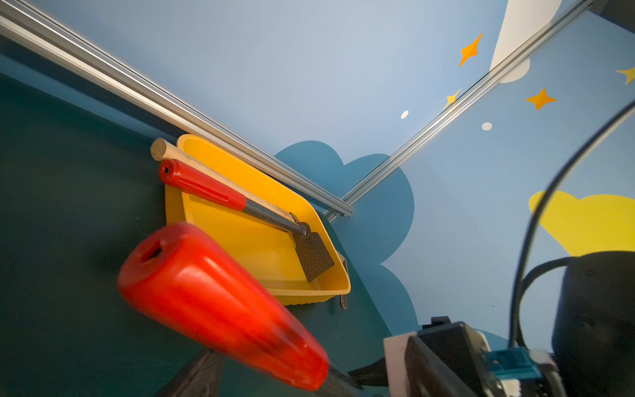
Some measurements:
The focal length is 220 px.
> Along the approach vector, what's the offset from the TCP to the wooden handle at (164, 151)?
16.7 cm or so.
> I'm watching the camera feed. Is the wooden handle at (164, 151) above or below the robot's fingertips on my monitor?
The wooden handle at (164, 151) appears above the robot's fingertips in the picture.
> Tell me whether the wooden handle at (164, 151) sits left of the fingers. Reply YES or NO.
YES
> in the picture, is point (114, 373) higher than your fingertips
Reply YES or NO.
NO.
